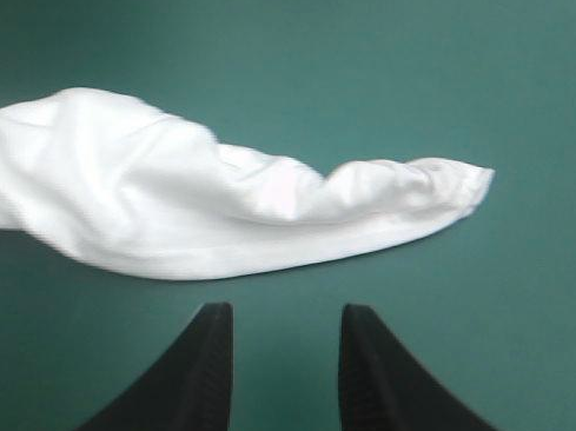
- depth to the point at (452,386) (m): 0.319
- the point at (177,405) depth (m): 0.081
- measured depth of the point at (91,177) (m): 0.344
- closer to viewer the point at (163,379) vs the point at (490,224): point at (163,379)
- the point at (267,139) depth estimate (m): 0.359
